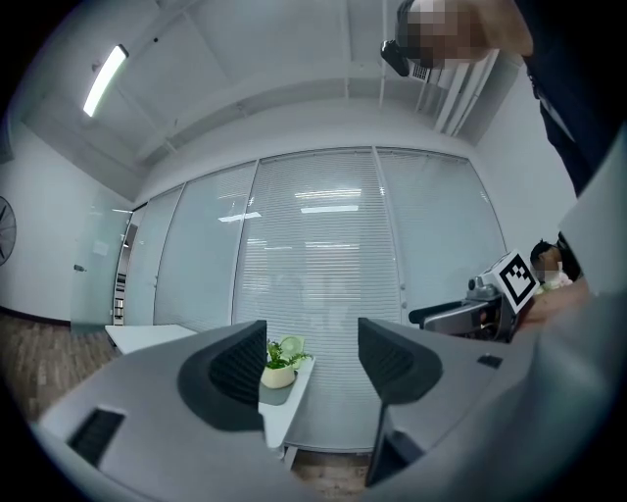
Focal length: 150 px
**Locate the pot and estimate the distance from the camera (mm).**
column 278, row 372, 426 mm

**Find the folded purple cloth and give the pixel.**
I don't see the folded purple cloth anywhere in the frame.

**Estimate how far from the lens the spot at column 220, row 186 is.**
The spot at column 220, row 186 sits about 1245 mm away.

